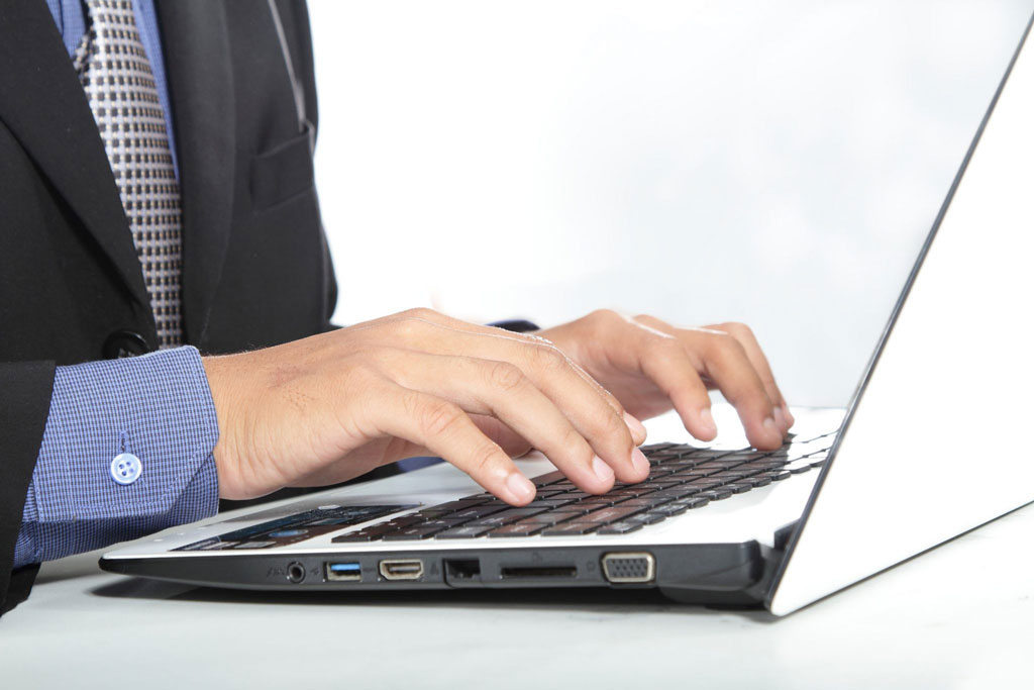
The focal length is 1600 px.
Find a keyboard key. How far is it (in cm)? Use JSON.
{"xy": [569, 528], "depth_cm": 52.3}
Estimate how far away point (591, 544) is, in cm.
50.2
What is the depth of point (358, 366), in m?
0.637
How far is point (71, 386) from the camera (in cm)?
63.0
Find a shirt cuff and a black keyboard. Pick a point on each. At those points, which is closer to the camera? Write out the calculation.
Shirt cuff: pixel (110, 429), depth ≈ 63.3 cm
Black keyboard: pixel (614, 506), depth ≈ 56.3 cm
Depths: 56.3 < 63.3
Answer: black keyboard
